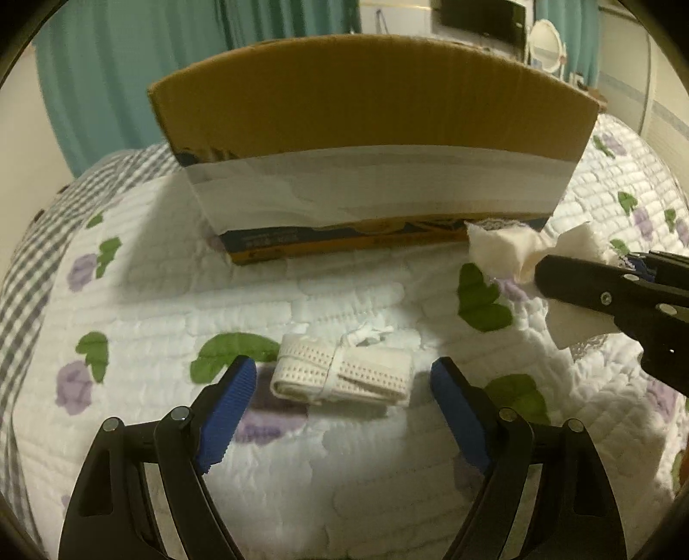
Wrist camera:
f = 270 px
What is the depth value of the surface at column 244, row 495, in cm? Depth: 8.2 cm.
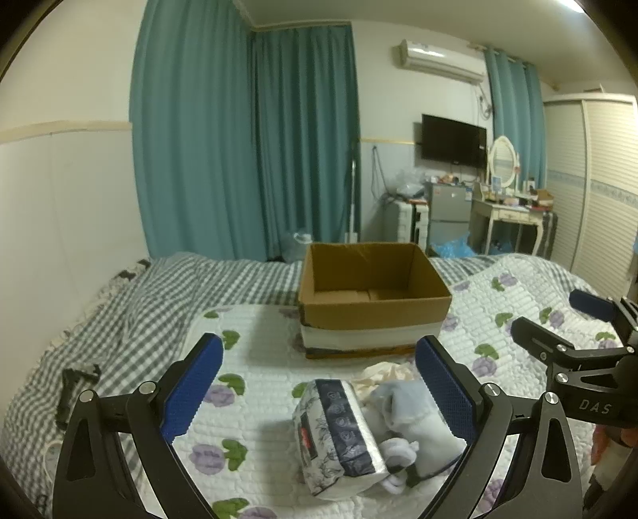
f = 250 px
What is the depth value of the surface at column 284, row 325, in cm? Depth: 42.4 cm.
